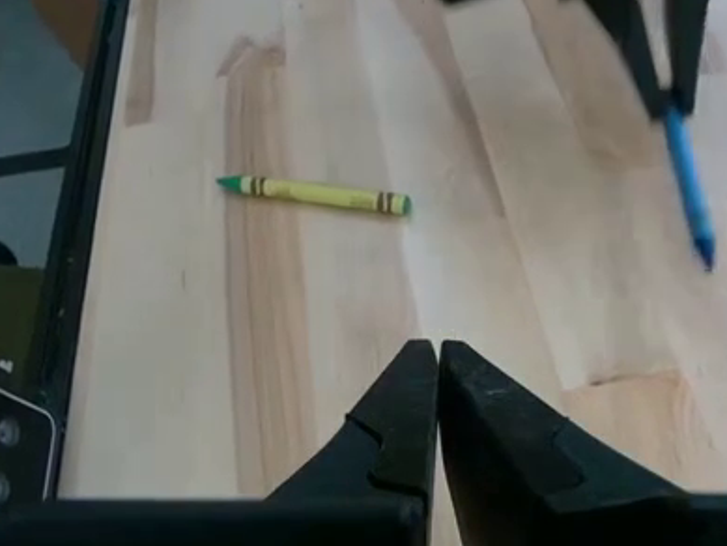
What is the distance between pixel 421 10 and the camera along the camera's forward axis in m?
0.344

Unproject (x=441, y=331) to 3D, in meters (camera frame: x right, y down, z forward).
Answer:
(0.031, 0.023, 0.235)

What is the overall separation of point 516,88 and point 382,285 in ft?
0.422

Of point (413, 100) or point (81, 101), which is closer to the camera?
point (413, 100)

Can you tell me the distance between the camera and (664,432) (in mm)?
203

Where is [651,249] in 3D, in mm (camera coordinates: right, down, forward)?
(117, -9, 241)

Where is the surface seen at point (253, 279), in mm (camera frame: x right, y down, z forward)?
(-47, 3, 261)

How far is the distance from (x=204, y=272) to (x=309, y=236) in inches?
1.88

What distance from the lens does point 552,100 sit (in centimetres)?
29.3

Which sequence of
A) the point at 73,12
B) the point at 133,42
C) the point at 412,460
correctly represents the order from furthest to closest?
the point at 73,12
the point at 133,42
the point at 412,460

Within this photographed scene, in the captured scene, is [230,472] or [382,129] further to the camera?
[382,129]

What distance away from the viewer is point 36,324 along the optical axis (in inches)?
10.37

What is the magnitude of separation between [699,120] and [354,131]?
0.531 feet

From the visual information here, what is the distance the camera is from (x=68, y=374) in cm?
24.8

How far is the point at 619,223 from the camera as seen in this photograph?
0.250m

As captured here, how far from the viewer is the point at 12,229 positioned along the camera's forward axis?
136.3 centimetres

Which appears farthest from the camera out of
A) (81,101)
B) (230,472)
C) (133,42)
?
(133,42)

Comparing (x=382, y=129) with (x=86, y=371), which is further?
(x=382, y=129)

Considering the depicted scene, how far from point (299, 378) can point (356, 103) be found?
0.490 ft

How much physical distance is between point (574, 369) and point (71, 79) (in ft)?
5.661

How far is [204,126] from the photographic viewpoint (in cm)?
31.7

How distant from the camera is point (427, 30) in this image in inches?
13.13

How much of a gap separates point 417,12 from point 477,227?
0.509 feet
